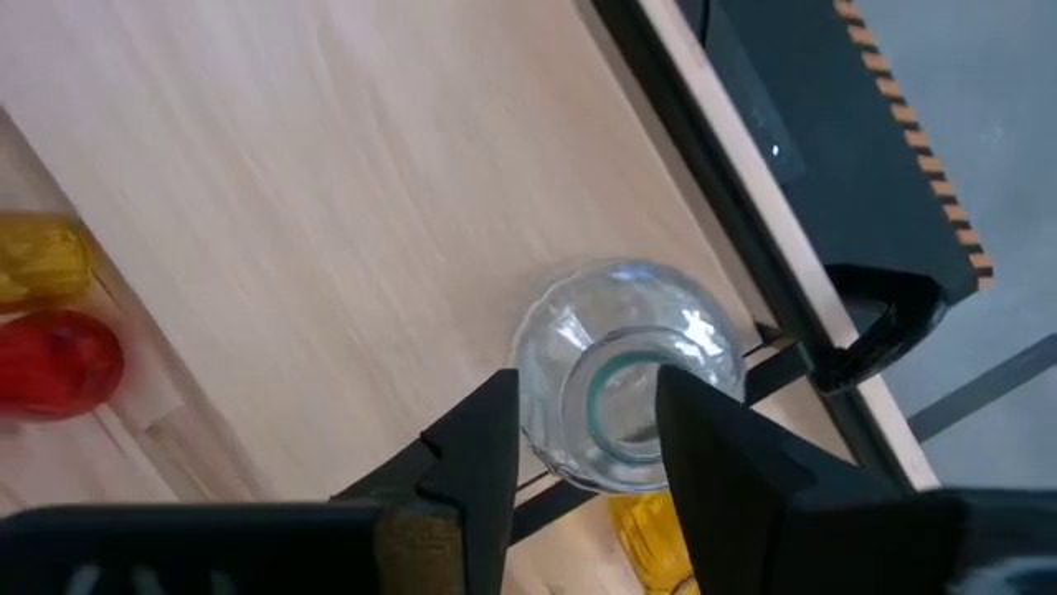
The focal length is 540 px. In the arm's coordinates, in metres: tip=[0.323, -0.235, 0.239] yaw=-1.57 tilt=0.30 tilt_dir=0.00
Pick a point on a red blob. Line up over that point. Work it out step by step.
Red blob: pixel (60, 347)
Spot straight below the gripper: (567, 332)
Offset right in the picture ≈ -0.296 m
Offset up in the picture ≈ -0.022 m
Picture right, in the arm's axes = (cos(yaw), sin(yaw)) = (cos(-1.57), sin(-1.57)) = (0.001, -1.000)
Picture up, in the arm's axes = (-sin(yaw), cos(yaw)) = (1.000, 0.001)
Move = offset right × picture right + offset up × picture up = -0.296 × (0.001, -1.000) + (-0.022) × (1.000, 0.001) = (-0.022, 0.296) m
Goal = tip + move = (0.323, -0.235) + (-0.022, 0.296) = (0.301, 0.061) m
Distance to move = √((-0.022)² + 0.296²) = 0.297 m
Lined up to begin with (within 0.02 m)? 0.297 ≥ 0.02, so no
